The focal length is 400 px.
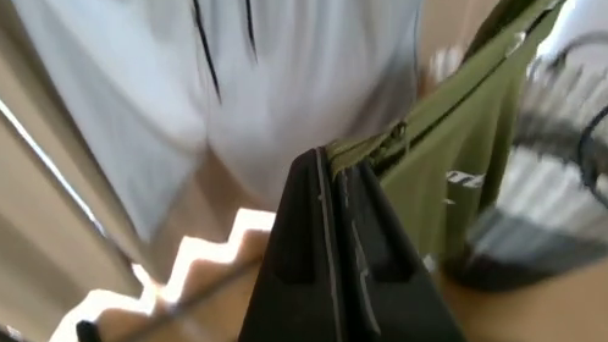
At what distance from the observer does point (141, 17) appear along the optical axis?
0.46 meters

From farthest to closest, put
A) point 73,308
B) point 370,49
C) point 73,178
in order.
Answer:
point 73,308 > point 73,178 > point 370,49

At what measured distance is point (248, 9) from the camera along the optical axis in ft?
1.32

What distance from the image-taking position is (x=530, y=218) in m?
0.73

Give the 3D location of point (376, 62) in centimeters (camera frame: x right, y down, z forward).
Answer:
(7.7, -11.6, 42.9)

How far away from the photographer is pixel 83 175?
63.3 cm

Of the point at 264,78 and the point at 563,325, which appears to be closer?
the point at 264,78

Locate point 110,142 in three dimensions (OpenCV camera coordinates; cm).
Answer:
(-30.4, -4.5, 61.5)

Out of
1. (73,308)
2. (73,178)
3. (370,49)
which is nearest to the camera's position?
(370,49)

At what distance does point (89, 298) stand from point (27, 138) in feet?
1.82

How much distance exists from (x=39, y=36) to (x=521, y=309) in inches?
43.48

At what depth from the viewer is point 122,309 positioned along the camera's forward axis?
978 millimetres

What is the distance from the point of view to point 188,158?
2.361 ft

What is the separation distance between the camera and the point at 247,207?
1.01 metres

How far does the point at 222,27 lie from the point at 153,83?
0.462 ft

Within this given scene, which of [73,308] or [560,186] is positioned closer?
[560,186]

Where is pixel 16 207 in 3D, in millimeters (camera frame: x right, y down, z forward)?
(-493, 62, 662)

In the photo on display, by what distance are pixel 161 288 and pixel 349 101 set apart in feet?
2.51

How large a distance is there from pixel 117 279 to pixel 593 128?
111.7 cm

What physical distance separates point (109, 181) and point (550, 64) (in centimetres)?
92.8

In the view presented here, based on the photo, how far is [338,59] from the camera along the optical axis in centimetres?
43.9

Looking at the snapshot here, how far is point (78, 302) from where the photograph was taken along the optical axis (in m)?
0.93
